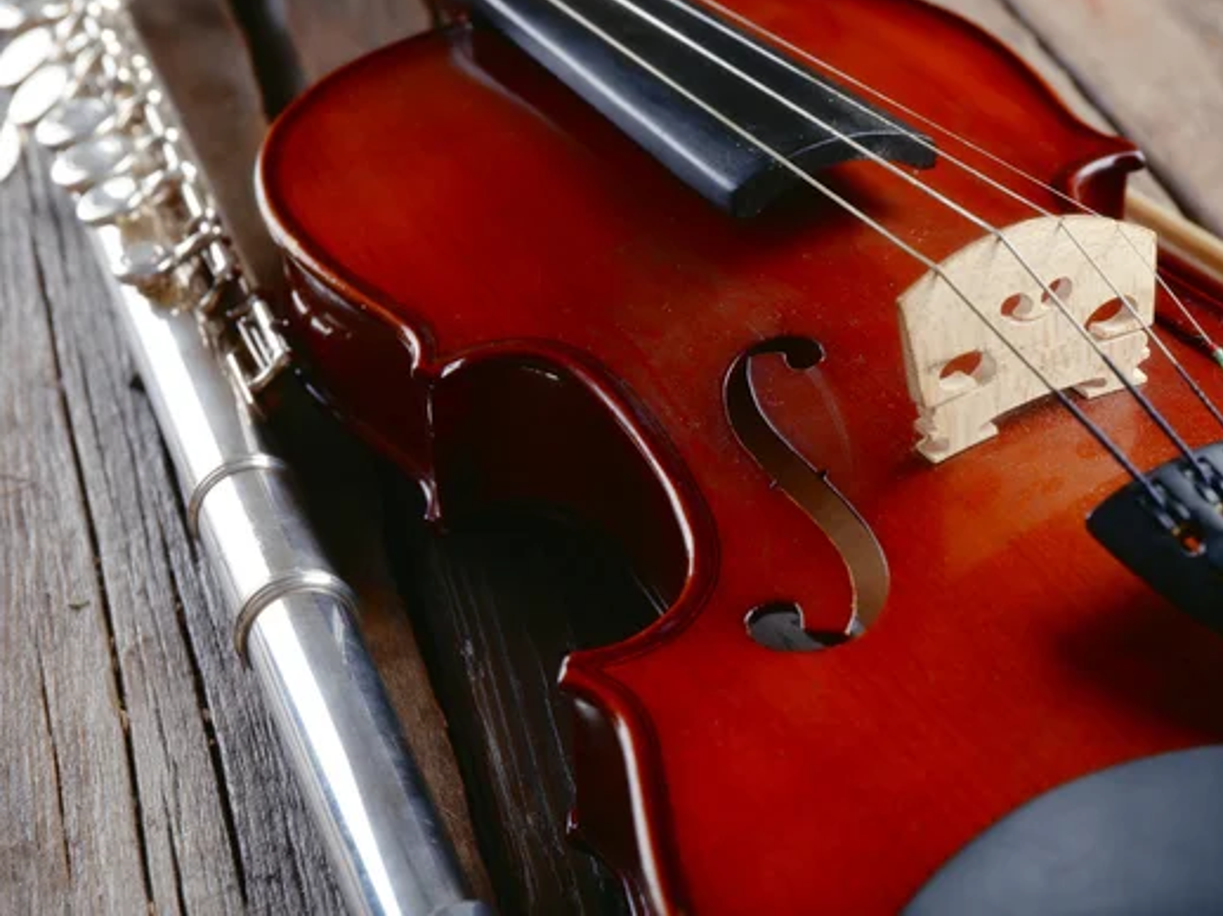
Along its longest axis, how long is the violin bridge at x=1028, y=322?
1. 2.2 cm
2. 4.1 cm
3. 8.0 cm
2.
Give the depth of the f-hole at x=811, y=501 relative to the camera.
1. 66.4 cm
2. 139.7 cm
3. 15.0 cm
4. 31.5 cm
4.
